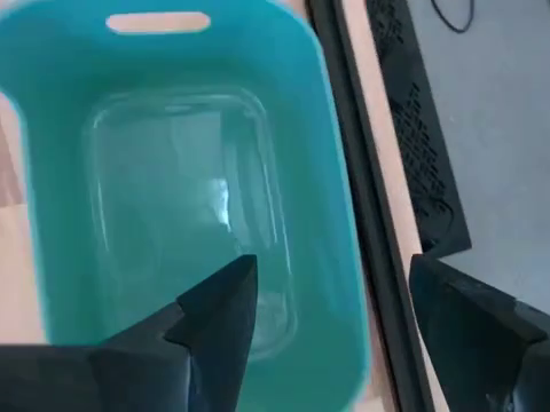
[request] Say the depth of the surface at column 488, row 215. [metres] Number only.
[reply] 1.059
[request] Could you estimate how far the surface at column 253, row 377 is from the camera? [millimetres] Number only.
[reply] 224
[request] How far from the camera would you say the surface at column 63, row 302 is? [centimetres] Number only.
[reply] 18.9
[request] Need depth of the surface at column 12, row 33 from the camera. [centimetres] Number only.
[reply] 17.0
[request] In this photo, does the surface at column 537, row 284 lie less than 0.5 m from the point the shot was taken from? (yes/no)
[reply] no
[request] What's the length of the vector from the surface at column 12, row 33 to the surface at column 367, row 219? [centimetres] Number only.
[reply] 20.4
